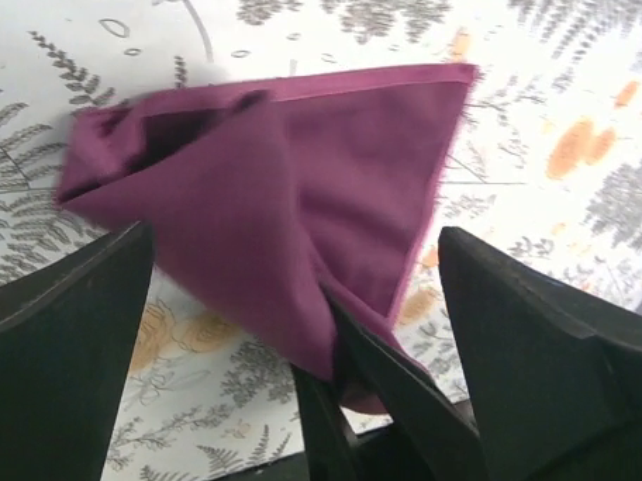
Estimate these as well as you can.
tcp to the dark magenta napkin near [279, 187] along the approach axis, how far
Answer in millimeters. Answer in a sentence.
The axial distance from the jaws to the dark magenta napkin near [279, 187] is 25 mm.
